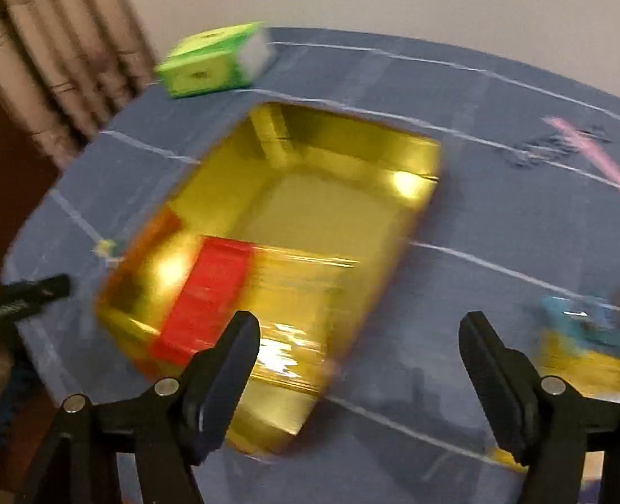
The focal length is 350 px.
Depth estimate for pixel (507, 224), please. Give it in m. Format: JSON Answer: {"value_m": 0.231}
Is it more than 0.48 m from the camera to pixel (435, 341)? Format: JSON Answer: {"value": false}
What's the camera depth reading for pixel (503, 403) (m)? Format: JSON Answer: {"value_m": 0.067}
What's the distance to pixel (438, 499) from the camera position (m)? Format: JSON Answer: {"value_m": 0.155}
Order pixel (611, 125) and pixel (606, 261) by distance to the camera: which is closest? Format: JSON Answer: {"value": "pixel (606, 261)"}
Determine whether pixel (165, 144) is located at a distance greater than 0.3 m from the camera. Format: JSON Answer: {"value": true}
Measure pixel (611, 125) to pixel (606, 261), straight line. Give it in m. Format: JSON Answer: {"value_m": 0.185}
